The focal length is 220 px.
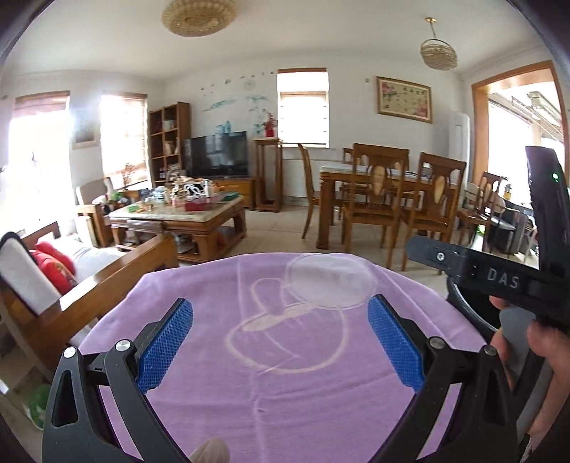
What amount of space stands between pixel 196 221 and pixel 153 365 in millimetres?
1711

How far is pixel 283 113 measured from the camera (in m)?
3.317

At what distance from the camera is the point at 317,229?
2.667 m

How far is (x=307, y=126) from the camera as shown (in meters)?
3.339

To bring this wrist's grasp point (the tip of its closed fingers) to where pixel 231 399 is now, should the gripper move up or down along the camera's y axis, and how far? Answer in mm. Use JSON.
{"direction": "down", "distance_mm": 128}

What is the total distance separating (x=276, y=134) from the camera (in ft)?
10.550

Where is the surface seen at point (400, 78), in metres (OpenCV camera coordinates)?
(2.019, -2.668, 2.533)

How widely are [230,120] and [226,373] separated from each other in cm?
407.7

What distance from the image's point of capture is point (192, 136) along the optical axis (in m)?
3.732

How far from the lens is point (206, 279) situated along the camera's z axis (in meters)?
0.375

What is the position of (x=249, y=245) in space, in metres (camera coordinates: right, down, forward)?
(-0.315, 0.073, 2.285)

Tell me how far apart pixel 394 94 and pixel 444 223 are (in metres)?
2.518

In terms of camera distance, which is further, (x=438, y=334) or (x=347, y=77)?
(x=347, y=77)

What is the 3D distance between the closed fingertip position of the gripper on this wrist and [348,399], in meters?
0.151

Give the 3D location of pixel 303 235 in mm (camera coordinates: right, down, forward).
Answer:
(260, -25, 2426)

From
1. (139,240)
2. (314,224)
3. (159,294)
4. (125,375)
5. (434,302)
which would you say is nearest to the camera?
(125,375)

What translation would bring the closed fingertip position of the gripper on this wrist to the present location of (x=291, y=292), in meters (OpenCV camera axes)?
(0.019, 0.052, 0.215)

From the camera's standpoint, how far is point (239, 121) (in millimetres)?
3471

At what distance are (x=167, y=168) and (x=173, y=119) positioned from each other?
0.994 m

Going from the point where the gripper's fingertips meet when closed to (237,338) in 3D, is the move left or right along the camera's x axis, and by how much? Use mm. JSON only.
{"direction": "left", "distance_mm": 54}

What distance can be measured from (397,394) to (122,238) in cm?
272.3

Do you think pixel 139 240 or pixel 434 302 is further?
pixel 139 240

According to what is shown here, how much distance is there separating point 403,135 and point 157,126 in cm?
450.9

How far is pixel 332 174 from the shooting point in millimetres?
1834

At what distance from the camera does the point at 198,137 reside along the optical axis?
11.318ft

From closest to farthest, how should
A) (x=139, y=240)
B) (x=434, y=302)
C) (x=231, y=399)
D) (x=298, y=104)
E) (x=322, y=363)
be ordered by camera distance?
(x=231, y=399) < (x=322, y=363) < (x=434, y=302) < (x=139, y=240) < (x=298, y=104)

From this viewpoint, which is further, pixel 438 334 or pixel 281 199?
pixel 281 199
